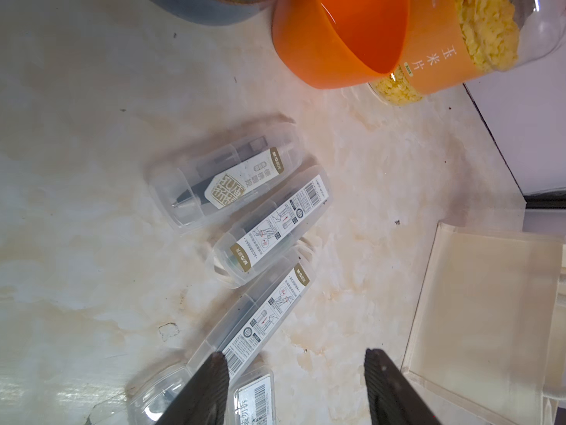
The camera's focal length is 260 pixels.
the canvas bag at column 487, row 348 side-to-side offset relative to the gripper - right by 9.6 inches
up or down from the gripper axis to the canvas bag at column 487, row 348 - down
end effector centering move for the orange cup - right by 1.2 inches, up by 4.4 inches
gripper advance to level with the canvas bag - 6.4 inches
